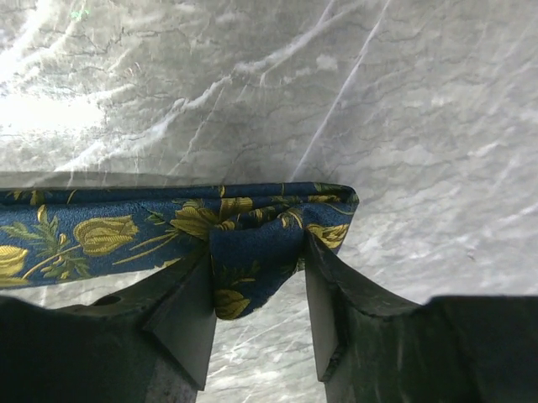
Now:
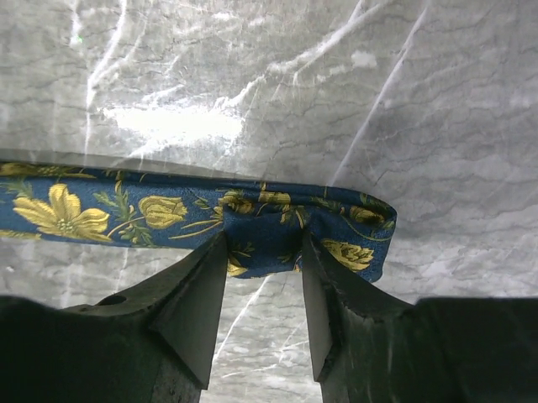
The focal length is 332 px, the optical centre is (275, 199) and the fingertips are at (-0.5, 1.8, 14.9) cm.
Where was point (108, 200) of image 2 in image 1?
[26, 232]
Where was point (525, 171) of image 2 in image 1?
[436, 156]
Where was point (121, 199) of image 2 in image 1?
[47, 228]
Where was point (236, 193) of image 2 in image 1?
[196, 203]
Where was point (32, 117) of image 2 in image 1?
out of view
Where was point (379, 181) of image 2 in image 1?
[332, 175]
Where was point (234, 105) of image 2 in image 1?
[195, 107]
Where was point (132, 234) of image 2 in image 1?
[61, 269]
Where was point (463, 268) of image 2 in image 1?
[389, 239]
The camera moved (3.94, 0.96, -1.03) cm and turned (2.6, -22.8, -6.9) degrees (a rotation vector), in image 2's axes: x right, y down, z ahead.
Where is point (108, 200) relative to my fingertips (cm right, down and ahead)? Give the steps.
Match in image 1: (26, 232)
Lens distortion: small
Corrected for the turn = (26, 232) rotated by (-2.6, 22.8, 6.9) degrees = (189, 222)
Parallax in x = 189 - 108 = 81 px
Pixels from centre = 189 - 275 = -86 px
Depth = (focal length * move right - pixels from centre * move ahead) / parallax = (332 * 3.94 - (-86) * (-1.03)) / 81 = (1308.08 - 88.58) / 81 = 1219.5 / 81 = 15.1 cm
Right of the camera = (x - centre x) * depth / focal length = (108 - 275) * 15.1 / 332 = -7.6 cm
Down from the camera = (y - centre y) * depth / focal length = (200 - 199) * 15.1 / 332 = 0.0 cm
Offset = (right, down, depth) - fingertips = (-7.6, 0.0, 15.1) - (-0.5, 1.8, 14.9) = (-7.1, -1.8, 0.2) cm
Between the fingers? no
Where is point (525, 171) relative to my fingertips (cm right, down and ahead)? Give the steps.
Match in image 1: (436, 156)
Lens distortion: small
Corrected for the turn = (436, 156) rotated by (-2.6, 22.8, 6.9) degrees = (656, 195)
Parallax in x = 656 - 525 = 131 px
Pixels from centre = 656 - 275 = 381 px
Depth = (focal length * move right - pixels from centre * move ahead) / parallax = (332 * 3.94 - 381 * (-1.03)) / 131 = (1308.08 - (-392.43)) / 131 = 1700.51 / 131 = 13.0 cm
Right of the camera ≈ 10.0 cm
Down from the camera ≈ -1.1 cm
Offset = (right, down, depth) - fingertips = (10.0, -1.1, 13.0) - (-0.5, 1.8, 14.9) = (10.5, -2.9, -1.9) cm
Between the fingers? no
